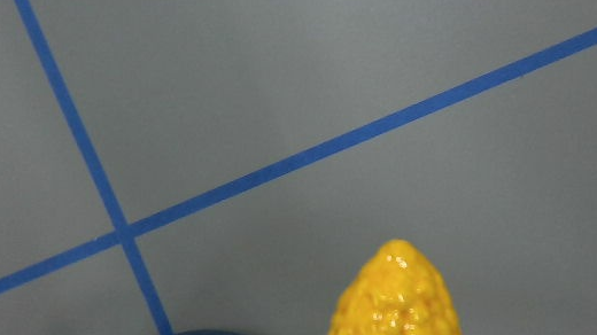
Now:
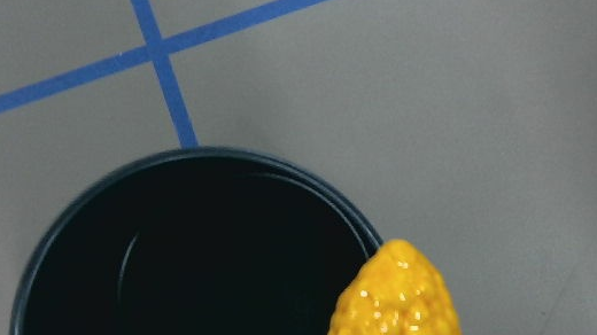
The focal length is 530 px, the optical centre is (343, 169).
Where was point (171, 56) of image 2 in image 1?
[137, 240]
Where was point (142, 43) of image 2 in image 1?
[111, 229]
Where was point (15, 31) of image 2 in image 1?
[9, 225]
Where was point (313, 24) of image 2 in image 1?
[254, 206]
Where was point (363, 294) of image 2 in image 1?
moved
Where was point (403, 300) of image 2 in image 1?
moved
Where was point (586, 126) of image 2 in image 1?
[498, 283]
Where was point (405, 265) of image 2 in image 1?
moved
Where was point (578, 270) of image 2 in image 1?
out of view
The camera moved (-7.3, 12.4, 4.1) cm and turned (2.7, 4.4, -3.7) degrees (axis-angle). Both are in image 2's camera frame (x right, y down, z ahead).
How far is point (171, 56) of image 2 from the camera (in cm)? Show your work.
Same point in image 1: (137, 240)
Lens distortion: small
Corrected for the turn = (137, 240) rotated by (-2.7, -4.4, 3.7) degrees = (82, 253)
Parallax in y = 253 − 56 = 197 px
Pixels from centre = 253 − 169 = 84 px
Depth = (focal length × move down − pixels from centre × move ahead) / parallax = (530 × 12.4 − 84 × 4.1) / 197 = (6572 − 344.4) / 197 = 6227.6 / 197 = 31.6 cm
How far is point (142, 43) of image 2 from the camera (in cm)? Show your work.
Same point in image 1: (111, 229)
Lens distortion: small
Corrected for the turn = (111, 229) rotated by (-2.7, -4.4, 3.7) degrees = (55, 240)
Parallax in y = 240 − 43 = 197 px
Pixels from centre = 240 − 169 = 71 px
Depth = (focal length × move down − pixels from centre × move ahead) / parallax = (530 × 12.4 − 71 × 4.1) / 197 = (6572 − 291.1) / 197 = 6280.9 / 197 = 31.9 cm
